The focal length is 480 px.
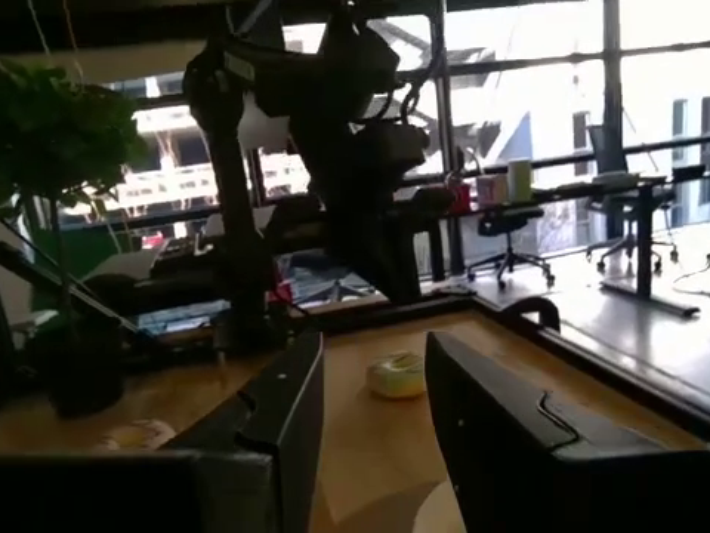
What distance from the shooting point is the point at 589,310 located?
293.4 cm

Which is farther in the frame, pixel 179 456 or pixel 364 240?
pixel 364 240

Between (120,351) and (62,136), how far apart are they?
0.922 ft

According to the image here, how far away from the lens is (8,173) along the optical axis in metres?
0.528

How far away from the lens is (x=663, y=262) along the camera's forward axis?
3.532 metres

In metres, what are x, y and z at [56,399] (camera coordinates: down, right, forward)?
(0.168, -0.379, 0.590)

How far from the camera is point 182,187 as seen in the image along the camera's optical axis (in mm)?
3293

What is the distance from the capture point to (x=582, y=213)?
3.804m

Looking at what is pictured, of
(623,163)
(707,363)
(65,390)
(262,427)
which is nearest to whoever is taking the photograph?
(262,427)

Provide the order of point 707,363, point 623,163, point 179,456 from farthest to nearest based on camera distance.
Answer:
point 623,163
point 707,363
point 179,456

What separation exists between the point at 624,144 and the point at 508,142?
1.055 meters

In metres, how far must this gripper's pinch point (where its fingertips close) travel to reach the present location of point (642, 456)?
0.069

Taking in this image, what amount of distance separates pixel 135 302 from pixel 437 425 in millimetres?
1028

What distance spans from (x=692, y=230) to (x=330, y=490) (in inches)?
190.69

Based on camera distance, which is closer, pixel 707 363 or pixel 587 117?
pixel 707 363

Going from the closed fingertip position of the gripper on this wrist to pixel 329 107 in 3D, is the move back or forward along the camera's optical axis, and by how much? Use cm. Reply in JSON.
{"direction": "forward", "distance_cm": 30.0}

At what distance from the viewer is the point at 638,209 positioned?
3138 millimetres

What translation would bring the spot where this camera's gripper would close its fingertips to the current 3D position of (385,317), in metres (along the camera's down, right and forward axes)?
(0.066, 0.043, 0.694)

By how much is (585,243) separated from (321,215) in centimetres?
390.9

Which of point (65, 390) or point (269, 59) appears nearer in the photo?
point (269, 59)

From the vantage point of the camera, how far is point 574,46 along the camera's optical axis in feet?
12.377

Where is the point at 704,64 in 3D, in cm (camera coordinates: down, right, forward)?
(-166.2, 287.2, 401.4)

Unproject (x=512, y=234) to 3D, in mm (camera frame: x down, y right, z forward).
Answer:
(-244, 1201, 3711)

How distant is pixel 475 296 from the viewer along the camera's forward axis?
83.2 centimetres

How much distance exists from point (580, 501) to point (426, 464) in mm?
408

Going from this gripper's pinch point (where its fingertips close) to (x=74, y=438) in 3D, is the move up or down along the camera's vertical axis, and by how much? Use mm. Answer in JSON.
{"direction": "down", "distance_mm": 183}

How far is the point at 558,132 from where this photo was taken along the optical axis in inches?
151.05
